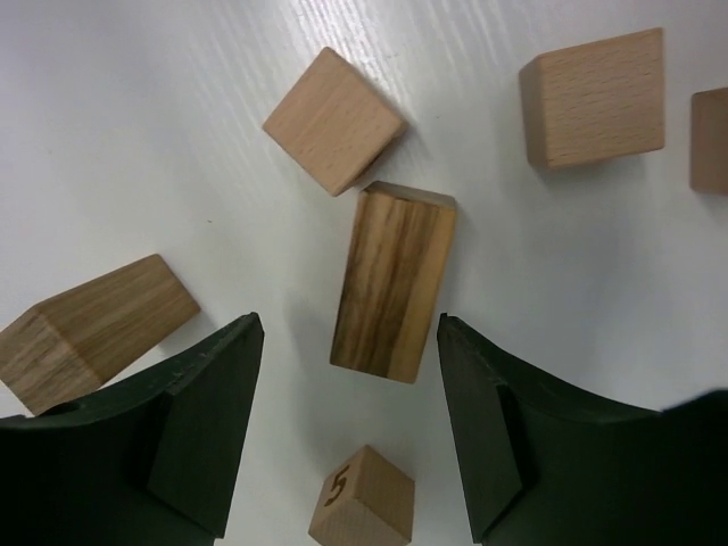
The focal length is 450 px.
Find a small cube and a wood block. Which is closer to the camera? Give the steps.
Small cube: at (365, 509), depth: about 16.6 cm
Wood block: at (403, 224), depth: about 13.1 cm
Comparison: 13.1 < 16.6
Closer to the camera: wood block
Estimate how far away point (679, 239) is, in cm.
14.7
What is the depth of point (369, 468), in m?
0.181
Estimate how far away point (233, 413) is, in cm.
12.1
